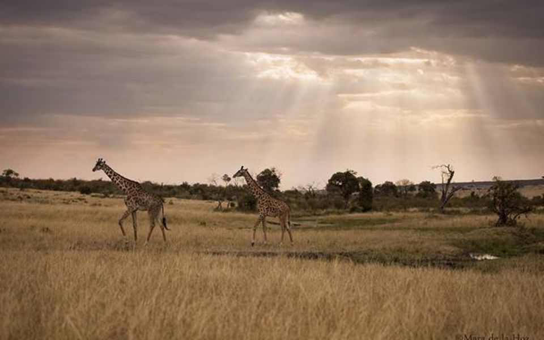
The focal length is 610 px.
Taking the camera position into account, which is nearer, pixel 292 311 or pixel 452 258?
pixel 292 311

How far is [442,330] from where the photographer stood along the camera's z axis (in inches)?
370

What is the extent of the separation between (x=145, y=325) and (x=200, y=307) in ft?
2.93

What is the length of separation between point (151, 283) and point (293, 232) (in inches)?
880

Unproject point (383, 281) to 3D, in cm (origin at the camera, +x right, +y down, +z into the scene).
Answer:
(243, 243, 1330)

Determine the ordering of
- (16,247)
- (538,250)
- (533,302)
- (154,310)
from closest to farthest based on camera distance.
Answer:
(154,310) < (533,302) < (16,247) < (538,250)

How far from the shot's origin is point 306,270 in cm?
1386

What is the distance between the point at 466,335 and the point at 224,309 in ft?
12.1

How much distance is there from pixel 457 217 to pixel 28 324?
39134mm

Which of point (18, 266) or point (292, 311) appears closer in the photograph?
point (292, 311)

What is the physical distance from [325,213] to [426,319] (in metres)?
48.3

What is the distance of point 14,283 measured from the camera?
11.3 meters

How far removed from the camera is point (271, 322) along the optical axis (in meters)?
8.39

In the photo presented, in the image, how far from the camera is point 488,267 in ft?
61.0

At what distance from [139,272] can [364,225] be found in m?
29.7

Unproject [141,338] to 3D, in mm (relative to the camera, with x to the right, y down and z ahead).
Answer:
(-1653, 2127, 7766)

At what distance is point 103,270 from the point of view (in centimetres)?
1288

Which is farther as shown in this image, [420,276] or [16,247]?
[16,247]

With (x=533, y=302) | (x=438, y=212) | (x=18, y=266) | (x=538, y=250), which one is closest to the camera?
(x=533, y=302)

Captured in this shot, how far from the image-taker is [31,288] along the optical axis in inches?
433

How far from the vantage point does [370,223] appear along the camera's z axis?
42.5m

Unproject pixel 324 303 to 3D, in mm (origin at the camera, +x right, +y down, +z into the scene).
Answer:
(889, 2238, 10289)

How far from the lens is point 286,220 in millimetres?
27125
